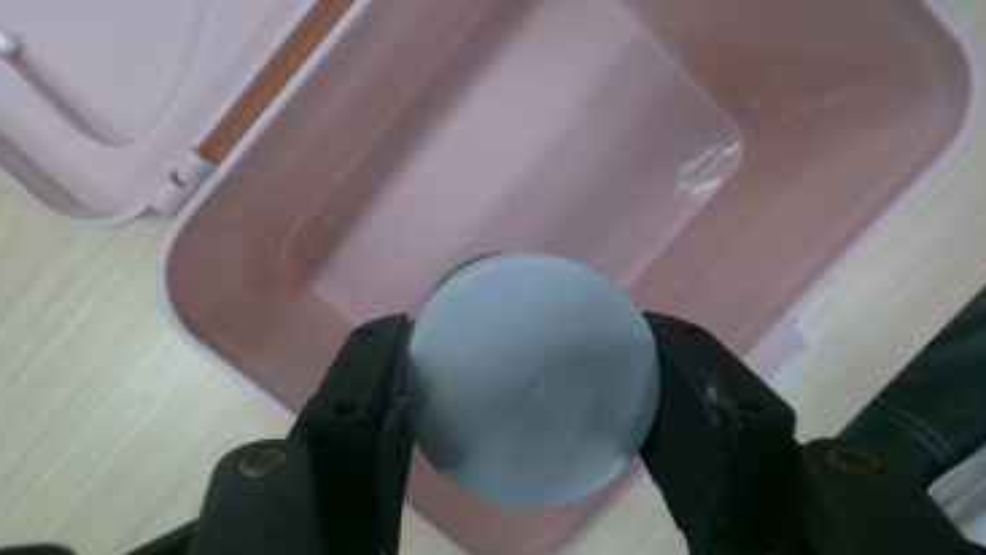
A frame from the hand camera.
Prompt: Teleop here, how wide is the grey can so I can set the jaws?
Response: The physical width of the grey can comes out to 1.5 inches.

Prompt: Which is the more distant of the open pink box and the grey can?
Response: Comparing the open pink box with the grey can, the object at greater depth is the open pink box.

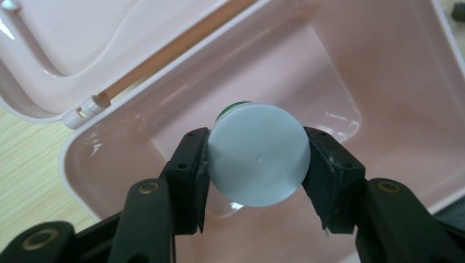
Prompt: Teleop here, how wide is the small bottle so I can set the jaws?
Response: The physical width of the small bottle comes out to 1.4 inches.

